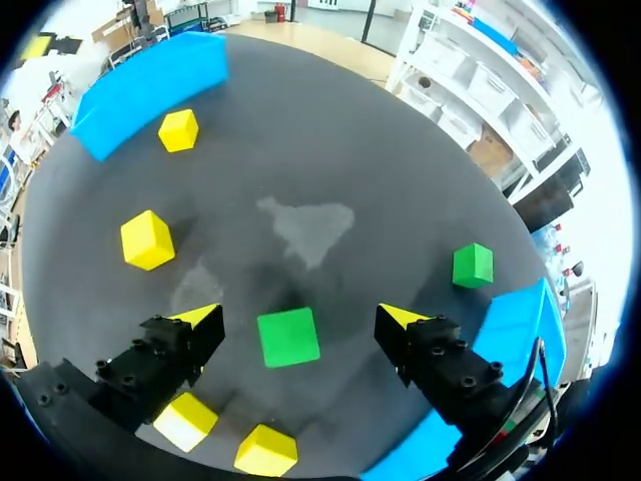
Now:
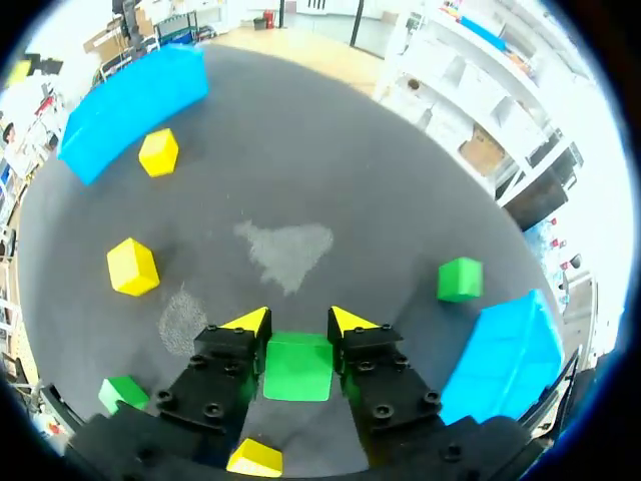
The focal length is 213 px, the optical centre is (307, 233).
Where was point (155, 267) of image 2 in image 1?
[171, 240]
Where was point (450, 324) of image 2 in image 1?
[462, 308]
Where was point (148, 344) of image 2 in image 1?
hidden
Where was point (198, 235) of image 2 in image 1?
[219, 210]
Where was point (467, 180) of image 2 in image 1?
[478, 174]
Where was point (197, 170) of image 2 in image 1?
[218, 148]
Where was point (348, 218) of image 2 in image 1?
[368, 199]
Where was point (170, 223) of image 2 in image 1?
[189, 198]
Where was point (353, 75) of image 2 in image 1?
[364, 71]
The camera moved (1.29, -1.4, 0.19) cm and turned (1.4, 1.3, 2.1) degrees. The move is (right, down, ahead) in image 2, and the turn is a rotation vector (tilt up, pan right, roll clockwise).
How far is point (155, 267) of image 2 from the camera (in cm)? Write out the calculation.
Same point in image 1: (171, 240)
Lens distortion: too large to triangulate
Estimated depth: about 14.0 cm
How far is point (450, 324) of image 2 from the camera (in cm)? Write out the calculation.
Same point in image 1: (462, 308)
Lens distortion: too large to triangulate
Estimated depth: about 14.4 cm
